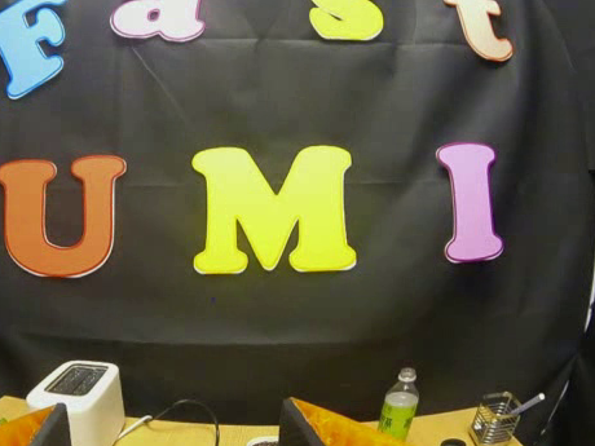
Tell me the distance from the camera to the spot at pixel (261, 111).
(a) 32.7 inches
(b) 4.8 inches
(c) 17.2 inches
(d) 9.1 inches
(a) 32.7 inches
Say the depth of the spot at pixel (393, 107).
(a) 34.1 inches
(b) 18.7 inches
(a) 34.1 inches
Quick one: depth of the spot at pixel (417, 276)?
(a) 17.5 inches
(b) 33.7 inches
(b) 33.7 inches
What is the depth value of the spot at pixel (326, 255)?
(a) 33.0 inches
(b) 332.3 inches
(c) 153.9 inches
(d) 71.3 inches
(a) 33.0 inches
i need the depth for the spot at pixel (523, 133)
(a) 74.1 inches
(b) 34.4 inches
(b) 34.4 inches
